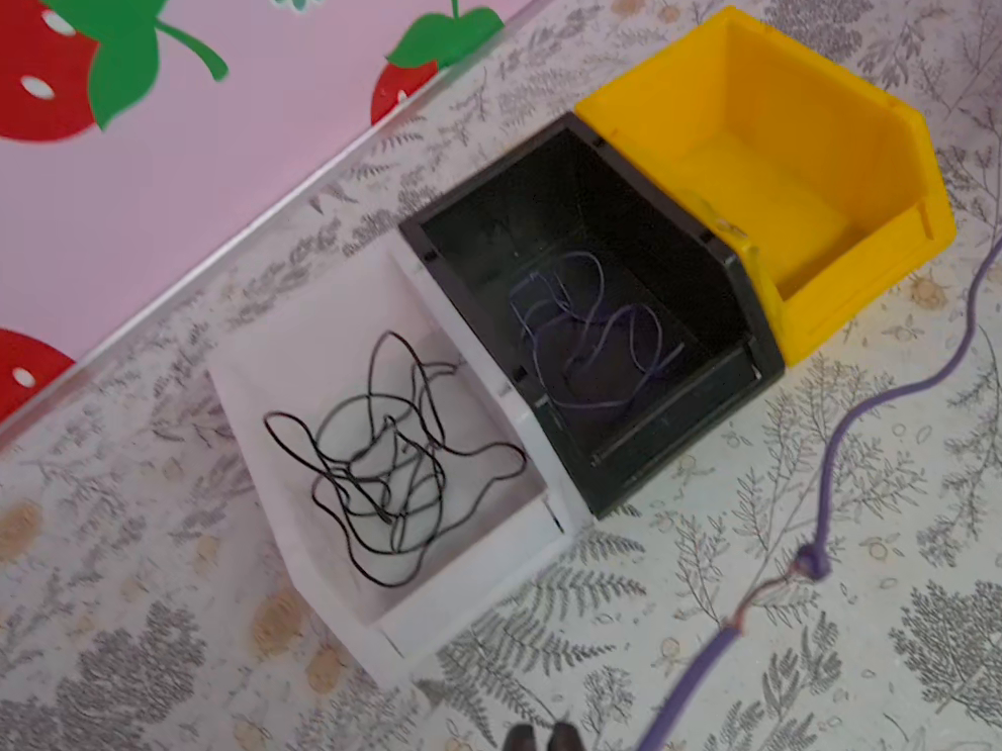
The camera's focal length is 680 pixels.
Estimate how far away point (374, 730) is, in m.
0.327
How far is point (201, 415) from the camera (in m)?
0.445
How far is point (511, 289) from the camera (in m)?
0.432
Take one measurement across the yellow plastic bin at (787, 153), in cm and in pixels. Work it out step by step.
Physical span ≈ 18.3 cm
Opposite edges: (684, 37), (893, 285)
Apparent span = √((893 - 684)² + (285 - 37)²) = 324 px
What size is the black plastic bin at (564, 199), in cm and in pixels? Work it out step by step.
Physical span ≈ 18.2 cm
Opposite edges: (507, 155), (700, 436)
Apparent span = √((700 - 507)² + (436 - 155)²) = 341 px
